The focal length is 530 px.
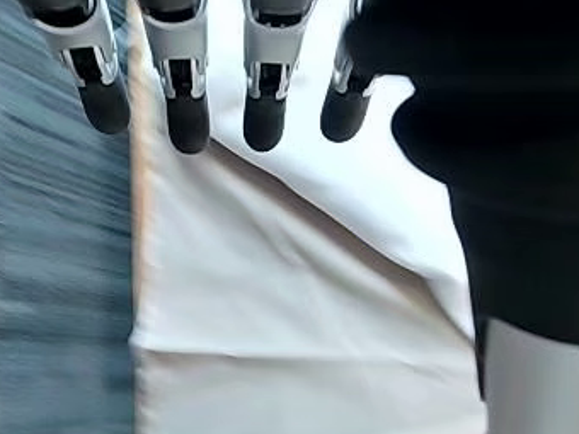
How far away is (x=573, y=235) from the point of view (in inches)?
2.68

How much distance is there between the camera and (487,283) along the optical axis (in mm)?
81

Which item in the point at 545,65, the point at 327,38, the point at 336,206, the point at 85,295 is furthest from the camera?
the point at 85,295

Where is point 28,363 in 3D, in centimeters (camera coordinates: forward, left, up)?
(64.4, 32.9, -18.5)

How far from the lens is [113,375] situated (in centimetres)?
74.8

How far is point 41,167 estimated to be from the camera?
28.51 inches

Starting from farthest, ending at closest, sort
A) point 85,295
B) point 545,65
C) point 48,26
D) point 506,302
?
point 85,295 → point 48,26 → point 506,302 → point 545,65

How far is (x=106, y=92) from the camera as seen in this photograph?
0.152 metres

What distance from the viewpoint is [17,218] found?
678 millimetres

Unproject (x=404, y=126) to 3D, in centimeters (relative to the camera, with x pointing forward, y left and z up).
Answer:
(7.5, -1.6, 1.2)

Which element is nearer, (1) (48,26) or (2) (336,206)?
(1) (48,26)

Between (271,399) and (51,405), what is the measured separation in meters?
0.406

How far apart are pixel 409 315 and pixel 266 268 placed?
122mm

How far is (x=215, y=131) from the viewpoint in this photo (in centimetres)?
44.1

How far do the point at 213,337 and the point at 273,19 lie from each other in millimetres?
341

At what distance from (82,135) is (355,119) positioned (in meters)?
0.712

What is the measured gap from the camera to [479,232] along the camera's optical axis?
0.251 feet

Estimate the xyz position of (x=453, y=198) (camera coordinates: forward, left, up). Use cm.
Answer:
(7.6, -2.3, 0.2)

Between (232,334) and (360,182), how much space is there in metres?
0.161

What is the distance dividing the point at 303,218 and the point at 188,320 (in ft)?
0.458

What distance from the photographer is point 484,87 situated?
0.063 metres

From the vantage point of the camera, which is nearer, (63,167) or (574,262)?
(574,262)

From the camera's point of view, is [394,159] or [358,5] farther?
[394,159]
